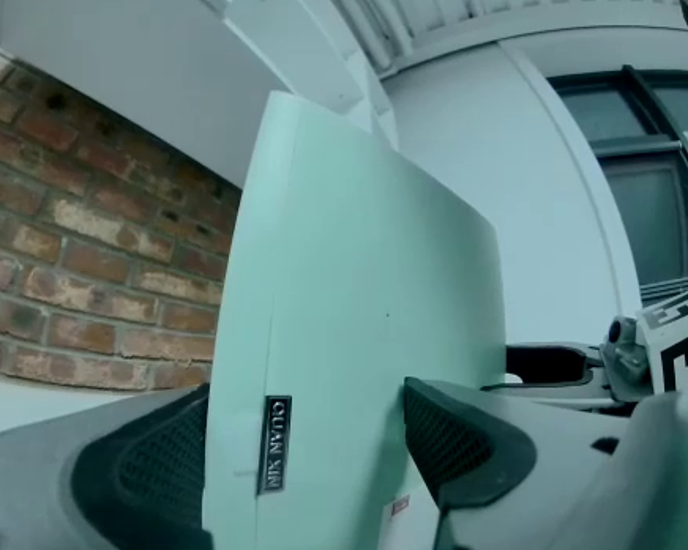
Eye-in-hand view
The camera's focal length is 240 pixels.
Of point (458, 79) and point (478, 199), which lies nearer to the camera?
The closer one is point (478, 199).
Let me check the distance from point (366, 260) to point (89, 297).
Somewhere around 42.7 centimetres.
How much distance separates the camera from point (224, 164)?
Roughly 39.2 centimetres.
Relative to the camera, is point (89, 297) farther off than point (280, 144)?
yes
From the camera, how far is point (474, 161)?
About 98.9 centimetres.
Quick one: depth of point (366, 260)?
Depth: 9.9 centimetres.
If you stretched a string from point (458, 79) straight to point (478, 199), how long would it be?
It's about 86.4 centimetres.
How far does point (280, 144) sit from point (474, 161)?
Somewhere around 119.3 centimetres.
